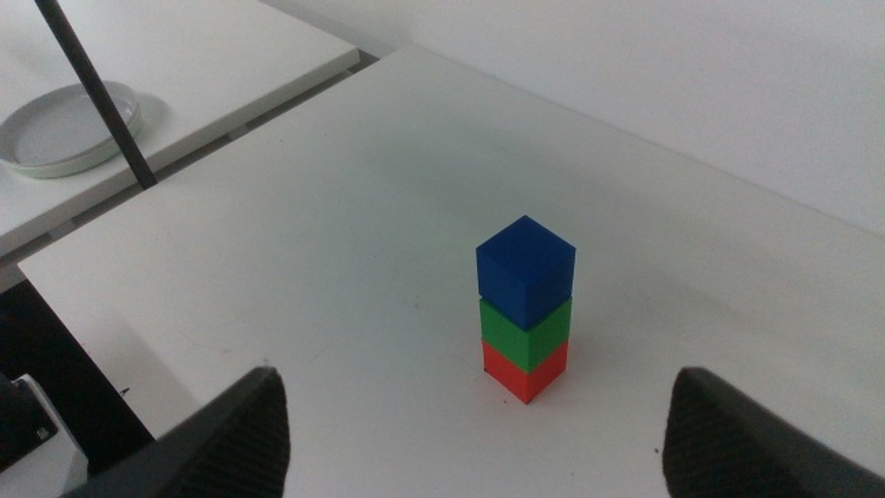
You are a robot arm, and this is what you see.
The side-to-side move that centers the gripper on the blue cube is 1.9 inches right.
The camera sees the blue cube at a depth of 16.6 inches.
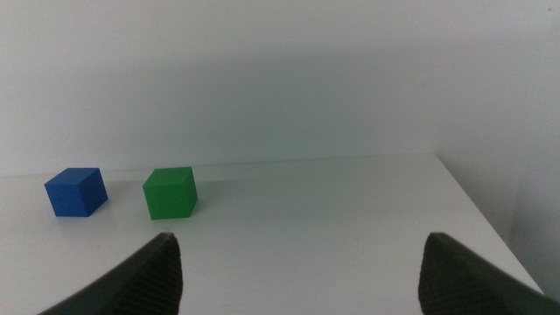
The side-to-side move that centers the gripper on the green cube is 5.7 inches left.
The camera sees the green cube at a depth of 19.6 inches.
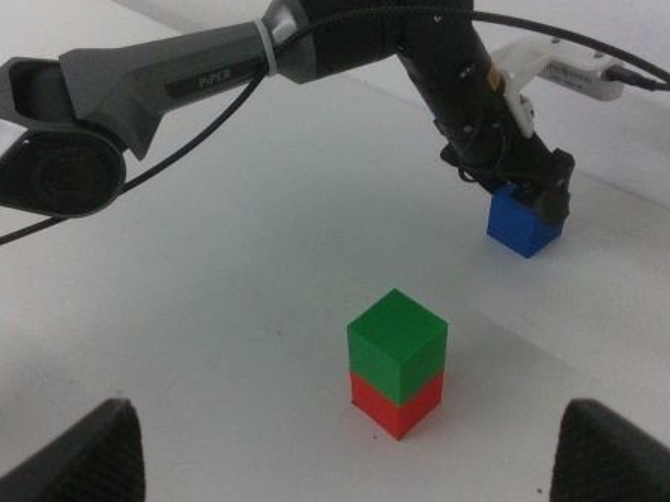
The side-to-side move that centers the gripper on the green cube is 2.1 inches right.
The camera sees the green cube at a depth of 17.9 inches.
